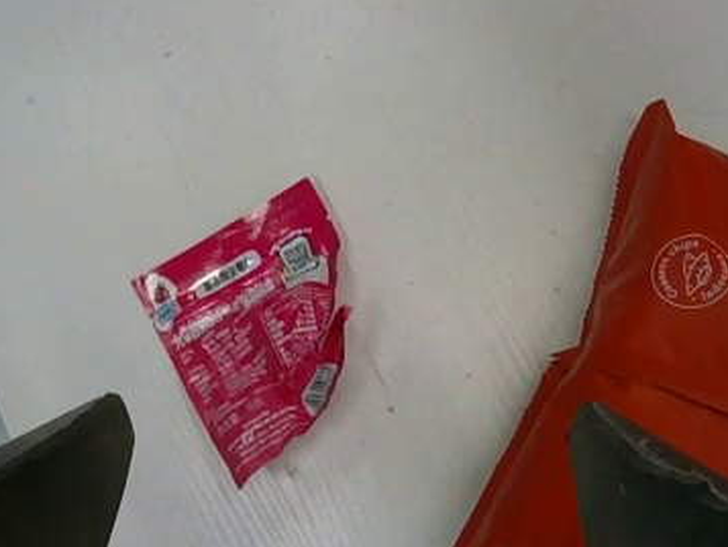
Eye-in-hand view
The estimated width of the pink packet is 2.9 inches.
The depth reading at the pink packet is 13.1 inches.
